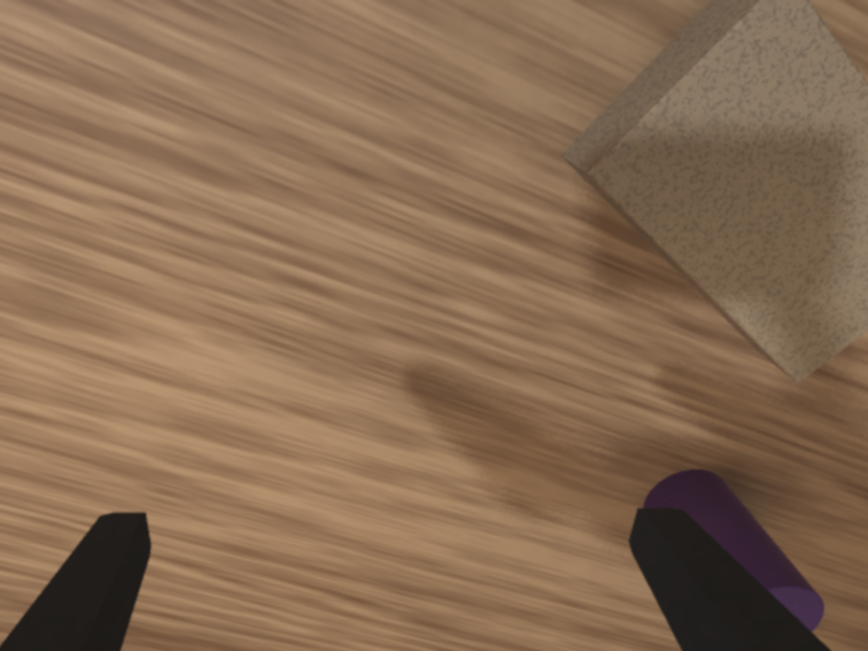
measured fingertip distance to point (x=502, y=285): 15 cm.
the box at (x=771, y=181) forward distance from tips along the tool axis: 11 cm.
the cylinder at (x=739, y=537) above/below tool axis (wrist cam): Down 10 cm.
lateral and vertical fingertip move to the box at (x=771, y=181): Right 12 cm, then up 3 cm.
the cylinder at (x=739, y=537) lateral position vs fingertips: Right 15 cm.
